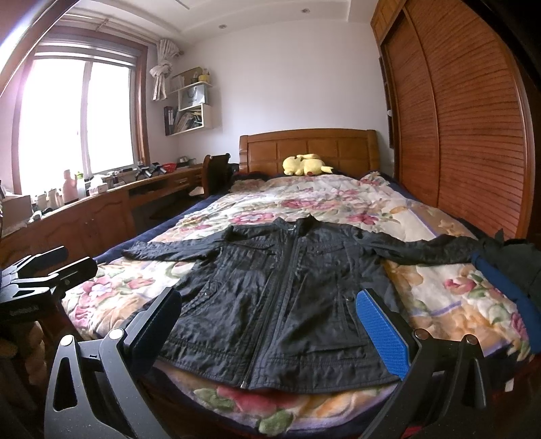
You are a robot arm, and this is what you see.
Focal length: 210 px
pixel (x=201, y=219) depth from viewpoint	100 cm
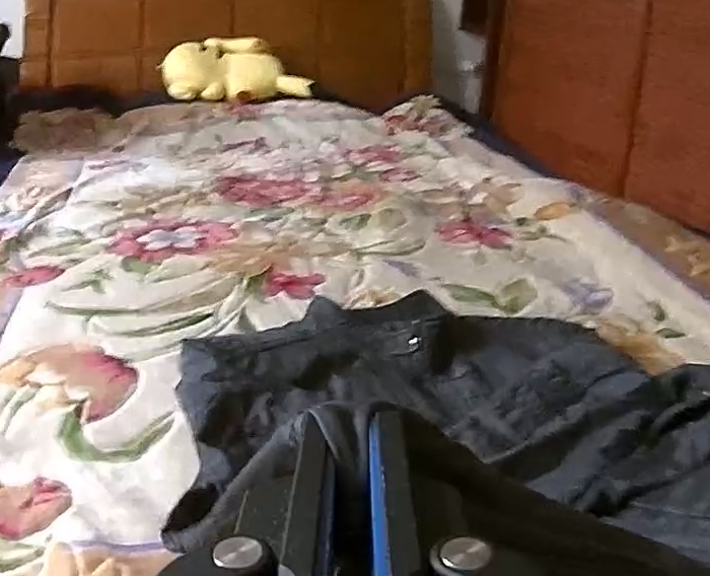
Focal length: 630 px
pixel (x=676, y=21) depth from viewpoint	114 cm
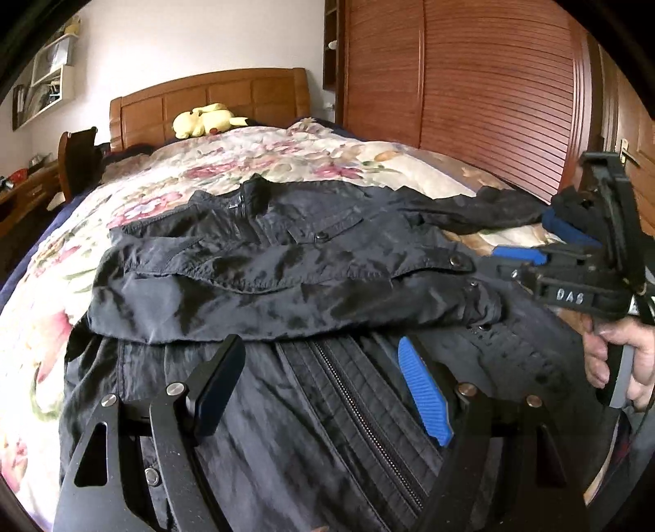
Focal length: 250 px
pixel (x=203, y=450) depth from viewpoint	12 cm
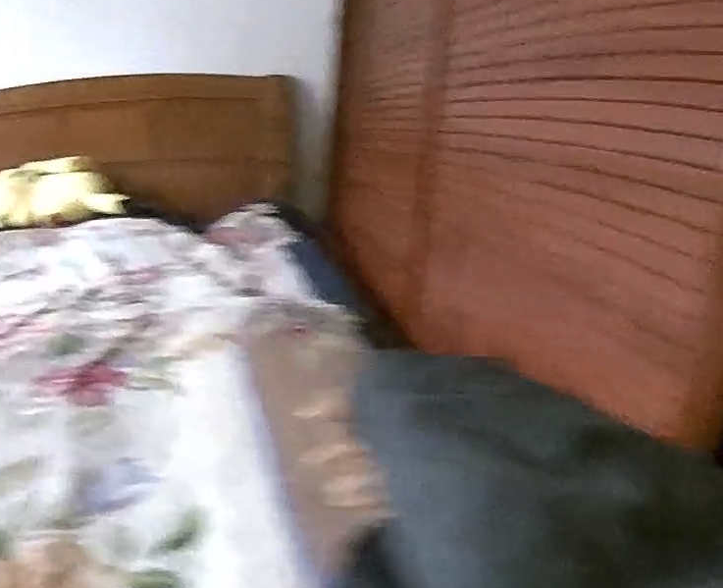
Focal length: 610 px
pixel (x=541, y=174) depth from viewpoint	72 cm
